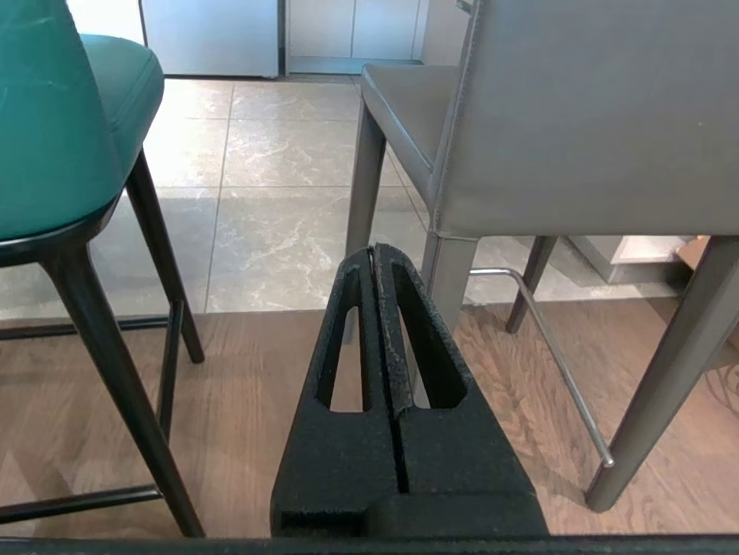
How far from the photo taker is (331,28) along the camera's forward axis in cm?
247.0

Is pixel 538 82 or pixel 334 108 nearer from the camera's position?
pixel 538 82

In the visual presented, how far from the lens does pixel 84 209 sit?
39.8 cm

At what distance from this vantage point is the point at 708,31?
0.382m

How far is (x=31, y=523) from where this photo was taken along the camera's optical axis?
719mm

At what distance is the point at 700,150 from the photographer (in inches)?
17.58

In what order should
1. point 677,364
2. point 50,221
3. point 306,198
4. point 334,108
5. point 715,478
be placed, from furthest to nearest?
1. point 334,108
2. point 306,198
3. point 715,478
4. point 677,364
5. point 50,221

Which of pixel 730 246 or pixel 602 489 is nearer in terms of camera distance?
pixel 730 246

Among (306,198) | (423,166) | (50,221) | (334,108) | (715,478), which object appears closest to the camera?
(50,221)

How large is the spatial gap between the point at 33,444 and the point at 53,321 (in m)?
0.312

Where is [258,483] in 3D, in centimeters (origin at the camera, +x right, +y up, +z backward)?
(-18.7, -34.5, -81.7)

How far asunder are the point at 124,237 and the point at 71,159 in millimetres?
1035

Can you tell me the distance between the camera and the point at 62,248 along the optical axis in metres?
0.405

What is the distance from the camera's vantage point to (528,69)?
1.236ft

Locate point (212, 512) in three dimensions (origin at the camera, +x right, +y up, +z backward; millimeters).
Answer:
(-251, -374, -771)

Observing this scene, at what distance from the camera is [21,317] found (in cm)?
103.7

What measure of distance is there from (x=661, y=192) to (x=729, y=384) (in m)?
0.869

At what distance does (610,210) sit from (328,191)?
4.034 ft

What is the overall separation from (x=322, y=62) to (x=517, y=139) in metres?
2.405

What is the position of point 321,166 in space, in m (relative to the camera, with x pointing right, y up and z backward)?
(-0.176, 0.397, -1.768)

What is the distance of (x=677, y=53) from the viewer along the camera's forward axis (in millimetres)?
389

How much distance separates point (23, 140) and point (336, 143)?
1.675 m
